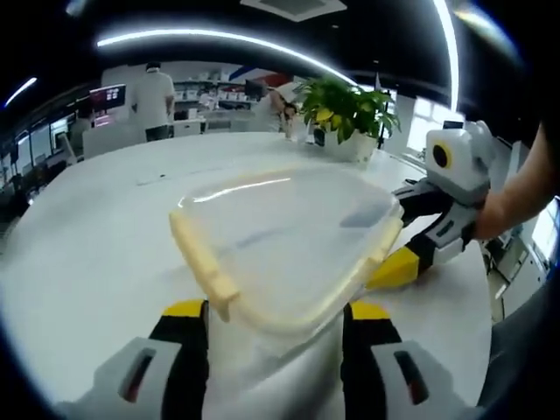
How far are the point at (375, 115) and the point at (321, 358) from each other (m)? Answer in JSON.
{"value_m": 0.642}

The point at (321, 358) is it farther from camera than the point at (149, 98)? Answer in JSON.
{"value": false}

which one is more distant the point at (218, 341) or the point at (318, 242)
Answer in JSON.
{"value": "point at (318, 242)"}

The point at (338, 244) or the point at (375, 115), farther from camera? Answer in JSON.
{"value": "point at (375, 115)"}

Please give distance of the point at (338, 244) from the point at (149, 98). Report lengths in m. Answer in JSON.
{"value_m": 2.399}

